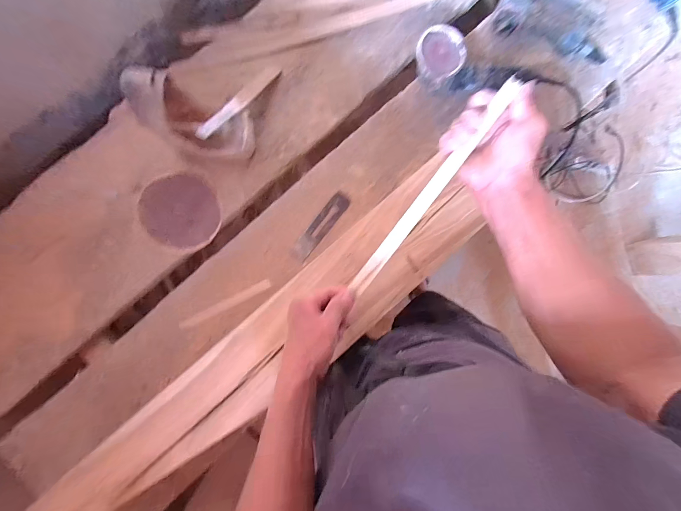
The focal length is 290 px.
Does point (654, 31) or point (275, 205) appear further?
point (654, 31)

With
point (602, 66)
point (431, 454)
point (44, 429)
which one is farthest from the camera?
point (602, 66)

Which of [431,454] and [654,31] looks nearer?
[431,454]

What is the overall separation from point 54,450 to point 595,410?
92.0 centimetres

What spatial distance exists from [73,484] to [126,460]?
91 mm

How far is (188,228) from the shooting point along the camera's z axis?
2.157ft

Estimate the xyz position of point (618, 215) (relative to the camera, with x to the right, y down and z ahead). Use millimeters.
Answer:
(1381, -198, 1456)

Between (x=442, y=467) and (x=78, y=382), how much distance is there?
0.788m

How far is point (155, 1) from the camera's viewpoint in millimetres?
586

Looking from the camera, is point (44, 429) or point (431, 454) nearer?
point (431, 454)

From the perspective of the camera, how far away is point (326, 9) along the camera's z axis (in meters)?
0.654

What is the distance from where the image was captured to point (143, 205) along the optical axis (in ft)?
1.997

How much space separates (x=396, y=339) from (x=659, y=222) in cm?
191.9

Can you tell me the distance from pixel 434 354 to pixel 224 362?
33.9 cm

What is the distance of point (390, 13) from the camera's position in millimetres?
667

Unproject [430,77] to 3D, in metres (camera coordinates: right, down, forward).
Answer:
(0.182, -0.359, 0.589)

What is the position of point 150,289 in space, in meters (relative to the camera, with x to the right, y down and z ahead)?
(-0.414, 0.073, 0.639)

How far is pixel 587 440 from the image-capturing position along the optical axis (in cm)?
19.2

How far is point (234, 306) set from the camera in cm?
63.0

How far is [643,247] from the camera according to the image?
4.421 ft

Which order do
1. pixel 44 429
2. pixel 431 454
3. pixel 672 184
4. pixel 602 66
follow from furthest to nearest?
pixel 672 184, pixel 602 66, pixel 44 429, pixel 431 454

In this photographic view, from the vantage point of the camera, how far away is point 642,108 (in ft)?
4.655

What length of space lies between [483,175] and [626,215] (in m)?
1.656
